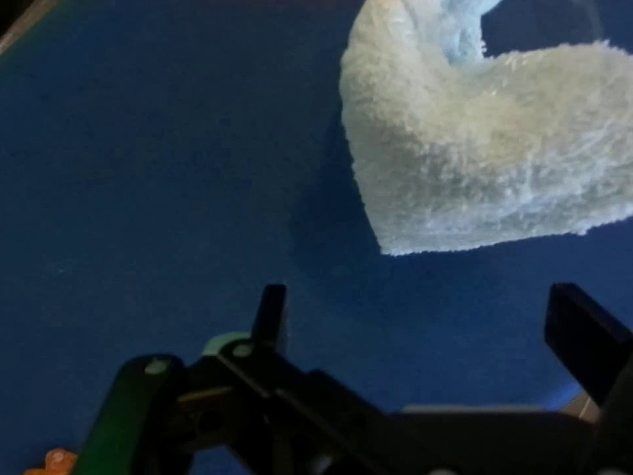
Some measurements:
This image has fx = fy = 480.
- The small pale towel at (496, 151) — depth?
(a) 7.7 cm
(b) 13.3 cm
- b
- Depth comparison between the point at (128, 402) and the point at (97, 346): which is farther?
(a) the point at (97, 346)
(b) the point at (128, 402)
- a
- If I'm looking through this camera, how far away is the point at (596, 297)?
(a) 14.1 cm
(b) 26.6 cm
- b
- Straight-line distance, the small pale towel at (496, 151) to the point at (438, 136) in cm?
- 1.7 cm.
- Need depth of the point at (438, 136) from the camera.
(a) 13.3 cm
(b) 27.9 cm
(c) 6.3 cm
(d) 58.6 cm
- a
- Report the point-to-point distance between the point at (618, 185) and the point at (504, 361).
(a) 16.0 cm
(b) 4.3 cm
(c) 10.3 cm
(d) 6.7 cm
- a
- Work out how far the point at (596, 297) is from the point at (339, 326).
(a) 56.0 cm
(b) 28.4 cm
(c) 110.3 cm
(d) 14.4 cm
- d
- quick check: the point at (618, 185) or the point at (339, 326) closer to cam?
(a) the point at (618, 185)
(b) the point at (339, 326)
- a
